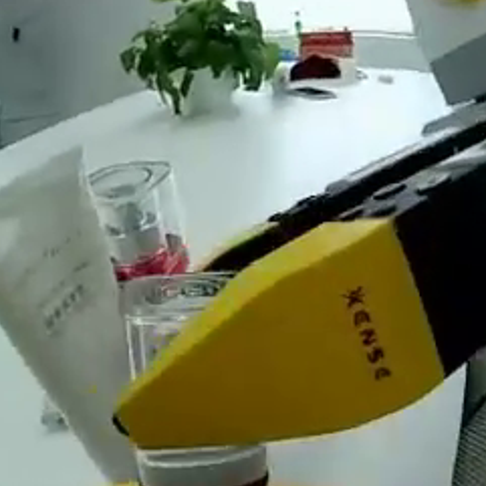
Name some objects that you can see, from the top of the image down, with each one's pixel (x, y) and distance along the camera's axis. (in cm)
red box: [329, 43], 137.5 cm
clear cup with red label: [138, 206], 16.8 cm

